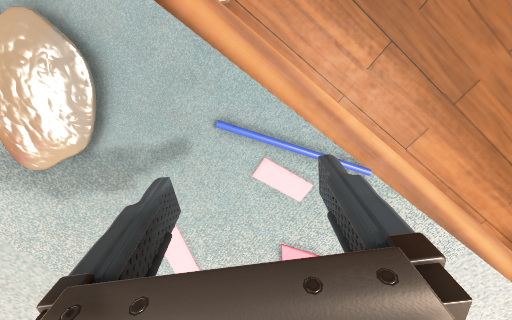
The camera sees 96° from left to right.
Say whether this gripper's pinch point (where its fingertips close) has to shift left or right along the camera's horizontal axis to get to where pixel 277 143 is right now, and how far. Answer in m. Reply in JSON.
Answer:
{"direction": "right", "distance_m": 0.039}

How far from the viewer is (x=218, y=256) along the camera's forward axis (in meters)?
0.458

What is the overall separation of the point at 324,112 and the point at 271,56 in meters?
0.117

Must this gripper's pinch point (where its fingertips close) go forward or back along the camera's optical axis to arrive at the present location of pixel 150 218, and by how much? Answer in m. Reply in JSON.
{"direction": "back", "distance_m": 0.040}

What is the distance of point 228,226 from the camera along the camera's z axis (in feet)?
1.404

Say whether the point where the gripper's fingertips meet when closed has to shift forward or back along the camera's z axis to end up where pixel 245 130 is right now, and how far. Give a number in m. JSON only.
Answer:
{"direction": "forward", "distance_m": 0.192}

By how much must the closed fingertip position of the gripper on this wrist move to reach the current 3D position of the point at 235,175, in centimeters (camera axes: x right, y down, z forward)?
(-2.8, 0.9, 23.3)

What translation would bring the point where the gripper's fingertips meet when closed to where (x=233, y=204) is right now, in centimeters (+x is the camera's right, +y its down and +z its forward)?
(-3.3, 6.2, 25.6)

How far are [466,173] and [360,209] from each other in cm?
157.7

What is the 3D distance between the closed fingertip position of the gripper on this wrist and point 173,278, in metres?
0.092

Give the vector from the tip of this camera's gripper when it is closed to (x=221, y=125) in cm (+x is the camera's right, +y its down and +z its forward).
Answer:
(-4.4, -6.7, 18.6)

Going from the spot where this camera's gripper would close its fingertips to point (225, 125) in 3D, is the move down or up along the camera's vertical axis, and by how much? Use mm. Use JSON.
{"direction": "up", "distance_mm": 67}

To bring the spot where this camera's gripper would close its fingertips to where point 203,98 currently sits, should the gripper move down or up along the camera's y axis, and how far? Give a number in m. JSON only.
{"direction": "up", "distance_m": 0.105}

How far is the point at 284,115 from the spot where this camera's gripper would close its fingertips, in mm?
216

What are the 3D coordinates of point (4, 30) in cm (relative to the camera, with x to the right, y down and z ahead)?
(-30.0, -15.4, 27.5)

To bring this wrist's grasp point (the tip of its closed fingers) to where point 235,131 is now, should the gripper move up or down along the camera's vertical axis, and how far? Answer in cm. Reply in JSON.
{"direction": "up", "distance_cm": 5.9}

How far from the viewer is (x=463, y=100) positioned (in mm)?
1077

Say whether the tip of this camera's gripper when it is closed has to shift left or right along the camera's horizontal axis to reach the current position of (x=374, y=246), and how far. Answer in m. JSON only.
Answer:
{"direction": "right", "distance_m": 0.046}

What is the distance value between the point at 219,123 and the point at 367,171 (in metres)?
0.248

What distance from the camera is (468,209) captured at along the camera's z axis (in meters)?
1.332
